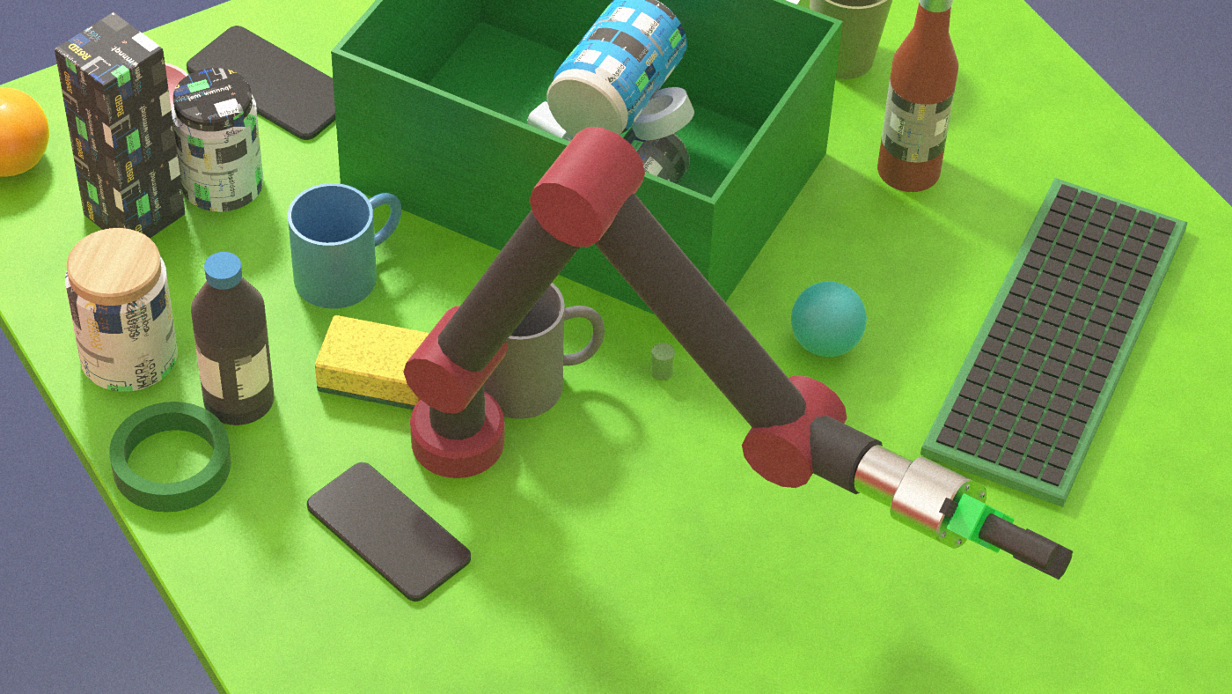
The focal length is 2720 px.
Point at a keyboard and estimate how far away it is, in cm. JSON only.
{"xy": [1055, 342], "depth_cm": 241.7}
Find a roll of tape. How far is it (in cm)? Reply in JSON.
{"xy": [663, 114], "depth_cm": 246.2}
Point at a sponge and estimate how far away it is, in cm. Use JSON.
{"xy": [367, 361], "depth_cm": 235.2}
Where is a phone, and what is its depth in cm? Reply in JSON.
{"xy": [389, 531], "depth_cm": 227.0}
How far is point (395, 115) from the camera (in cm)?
242.8
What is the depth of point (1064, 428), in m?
2.35
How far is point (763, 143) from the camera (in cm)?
236.8
